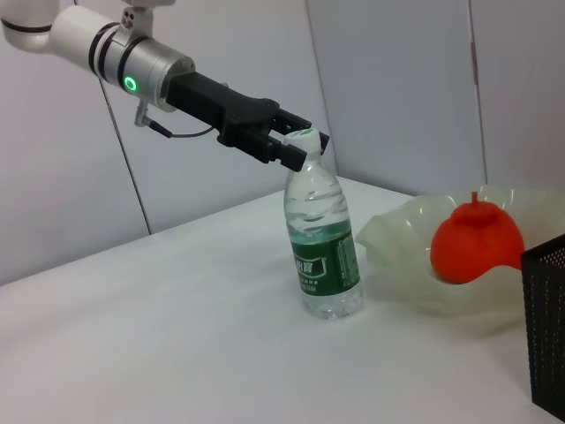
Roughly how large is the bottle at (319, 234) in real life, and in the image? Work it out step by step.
True size ≈ 18.1 cm
Endpoints: (301, 131), (335, 318)
Size in the image = sqrt((335 - 301)^2 + (318 - 131)^2) = 190 px
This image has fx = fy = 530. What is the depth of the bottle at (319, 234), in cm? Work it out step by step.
Depth = focal length * true size / size in the image = 530 * 18.1 / 190 = 50.5 cm
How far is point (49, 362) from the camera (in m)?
0.553
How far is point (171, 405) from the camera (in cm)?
44.3
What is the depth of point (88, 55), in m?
0.490
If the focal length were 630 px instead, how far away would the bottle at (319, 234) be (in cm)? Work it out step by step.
Depth = focal length * true size / size in the image = 630 * 18.1 / 190 = 60.0 cm
